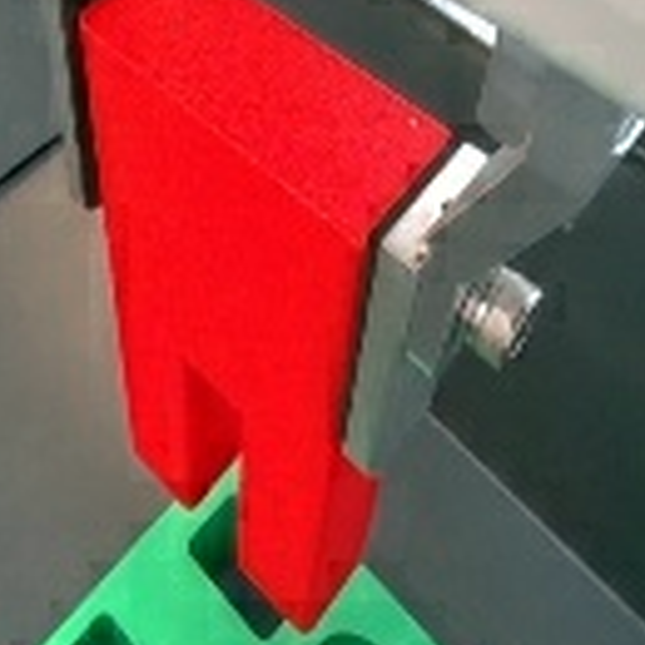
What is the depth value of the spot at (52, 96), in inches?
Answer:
21.7 in.
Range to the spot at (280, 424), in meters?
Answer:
0.146 m.
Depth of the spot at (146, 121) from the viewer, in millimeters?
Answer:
132 mm.
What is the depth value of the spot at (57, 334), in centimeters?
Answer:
46.7 cm.
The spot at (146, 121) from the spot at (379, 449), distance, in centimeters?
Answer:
5.7 cm.
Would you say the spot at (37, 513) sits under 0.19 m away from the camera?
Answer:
Nope.
